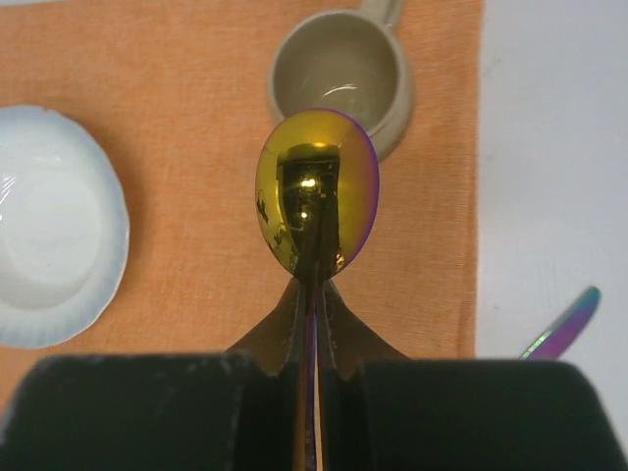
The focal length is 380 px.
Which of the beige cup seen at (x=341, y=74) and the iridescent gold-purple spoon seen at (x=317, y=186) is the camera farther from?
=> the beige cup
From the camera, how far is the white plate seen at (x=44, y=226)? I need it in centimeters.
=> 35.3 cm
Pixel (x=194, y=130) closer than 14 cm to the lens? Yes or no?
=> no
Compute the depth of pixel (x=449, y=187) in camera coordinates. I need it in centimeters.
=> 29.6 cm
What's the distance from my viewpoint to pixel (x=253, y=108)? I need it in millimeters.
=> 326 mm
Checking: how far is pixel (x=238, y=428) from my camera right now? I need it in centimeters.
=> 3.2 cm
